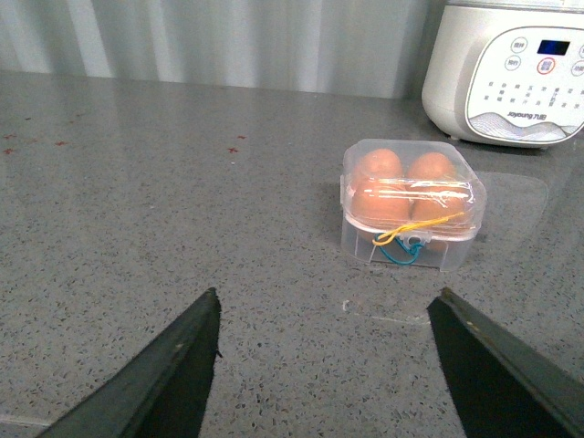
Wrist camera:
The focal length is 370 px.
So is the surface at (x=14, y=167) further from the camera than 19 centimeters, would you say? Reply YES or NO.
YES
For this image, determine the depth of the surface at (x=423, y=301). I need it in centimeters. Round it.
24 centimeters.
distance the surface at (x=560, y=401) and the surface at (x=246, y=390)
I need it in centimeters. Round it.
It's about 15 centimeters.
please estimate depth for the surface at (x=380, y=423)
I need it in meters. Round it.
0.17 meters from the camera.
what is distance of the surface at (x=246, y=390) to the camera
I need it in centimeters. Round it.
18 centimeters.
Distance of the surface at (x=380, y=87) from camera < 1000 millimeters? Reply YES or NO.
YES
